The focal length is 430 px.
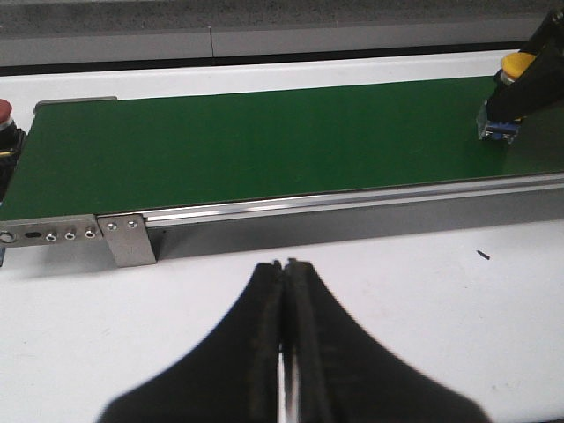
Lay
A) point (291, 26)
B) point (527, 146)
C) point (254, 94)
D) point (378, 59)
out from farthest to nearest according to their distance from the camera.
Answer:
point (378, 59)
point (291, 26)
point (254, 94)
point (527, 146)

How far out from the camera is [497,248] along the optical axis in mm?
406

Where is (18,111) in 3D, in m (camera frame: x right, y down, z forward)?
(-0.316, -0.096, 0.522)

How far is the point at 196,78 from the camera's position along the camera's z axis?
0.579m

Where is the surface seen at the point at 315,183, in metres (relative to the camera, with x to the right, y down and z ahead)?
(0.028, -0.007, 0.362)

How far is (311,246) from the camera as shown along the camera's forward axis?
1.325ft

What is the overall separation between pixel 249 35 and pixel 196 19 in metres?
0.072

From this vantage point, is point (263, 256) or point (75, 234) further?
point (263, 256)

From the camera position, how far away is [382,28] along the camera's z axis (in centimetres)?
59.7

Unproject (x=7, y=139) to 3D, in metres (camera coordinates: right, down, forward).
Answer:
(-0.269, -0.051, 0.426)

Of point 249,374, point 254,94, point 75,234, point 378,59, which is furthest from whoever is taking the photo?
point 378,59

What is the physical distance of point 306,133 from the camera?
1.331 ft

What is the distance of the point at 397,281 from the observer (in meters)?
0.380

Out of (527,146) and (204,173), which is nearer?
(204,173)

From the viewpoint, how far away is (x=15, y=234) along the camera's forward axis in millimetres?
329

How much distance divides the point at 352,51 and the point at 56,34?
391 millimetres

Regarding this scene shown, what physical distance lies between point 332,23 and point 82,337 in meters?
0.471

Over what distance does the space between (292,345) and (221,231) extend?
320 millimetres

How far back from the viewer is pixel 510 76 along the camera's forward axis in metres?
0.376

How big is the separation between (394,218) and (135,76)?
38.7cm

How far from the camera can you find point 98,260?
0.387m

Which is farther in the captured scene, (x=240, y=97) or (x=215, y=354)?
(x=240, y=97)

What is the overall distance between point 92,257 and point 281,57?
1.237 ft
